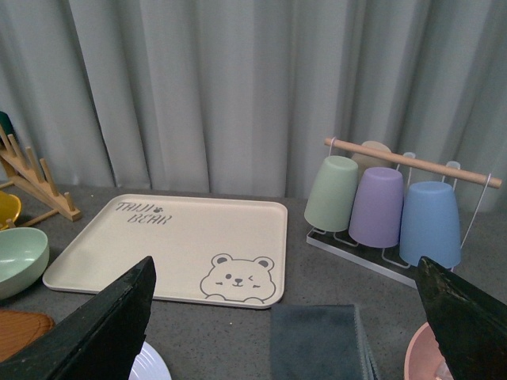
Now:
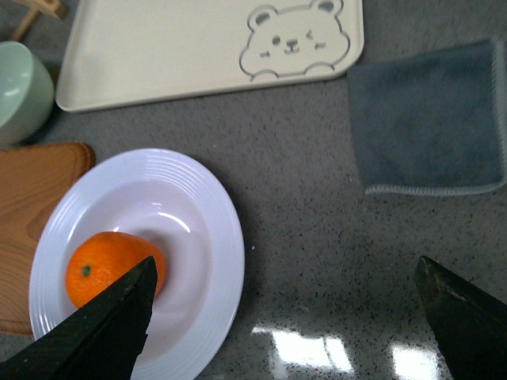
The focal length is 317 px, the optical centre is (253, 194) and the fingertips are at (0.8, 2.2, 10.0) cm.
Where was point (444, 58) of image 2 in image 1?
[329, 310]
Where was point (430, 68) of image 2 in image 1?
[321, 315]
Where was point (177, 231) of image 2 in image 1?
out of view
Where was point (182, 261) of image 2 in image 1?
out of view
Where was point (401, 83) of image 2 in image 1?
[304, 321]
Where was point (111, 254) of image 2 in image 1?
out of view
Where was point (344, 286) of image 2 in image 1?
out of view
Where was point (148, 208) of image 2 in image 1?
out of view
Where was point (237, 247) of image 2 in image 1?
out of view
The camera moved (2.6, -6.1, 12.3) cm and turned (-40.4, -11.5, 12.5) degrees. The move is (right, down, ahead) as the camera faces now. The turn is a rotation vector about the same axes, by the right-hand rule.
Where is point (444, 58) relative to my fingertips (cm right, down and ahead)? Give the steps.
In image 1: (329, 310)
Lens distortion: small
Without the rotation = (329, 310) rotated by (40.4, 11.5, -12.5) degrees = (405, 48)
Parallax in x = 405 - 444 = -39 px
Pixels from centre = 405 - 253 = 152 px
Depth = (focal length * move right - pixels from centre * move ahead) / parallax = (317 * 2.6 - 152 * 12.3) / (-39) = (824.2 - 1869.6) / (-39) = -1045.4 / (-39) = 26.8 cm
Right of the camera ≈ 16.3 cm
Down from the camera ≈ -11.7 cm
From the fingertips = (right, down, depth) - fingertips = (16.3, -11.7, 26.8) - (0.8, 2.2, 10.0) = (15.5, -13.9, 16.8) cm
Between the fingers? no
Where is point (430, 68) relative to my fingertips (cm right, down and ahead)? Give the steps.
In image 1: (321, 315)
Lens distortion: small
Without the rotation = (321, 315) rotated by (40.4, 11.5, -12.5) degrees = (395, 55)
Parallax in x = 395 - 430 = -35 px
Pixels from centre = 395 - 253 = 142 px
Depth = (focal length * move right - pixels from centre * move ahead) / parallax = (317 * 2.6 - 142 * 12.3) / (-35) = (824.2 - 1746.6) / (-35) = -922.4 / (-35) = 26.4 cm
Right of the camera ≈ 14.9 cm
Down from the camera ≈ -10.7 cm
From the fingertips = (right, down, depth) - fingertips = (14.9, -10.7, 26.4) - (0.8, 2.2, 10.0) = (14.1, -12.9, 16.4) cm
Between the fingers? no
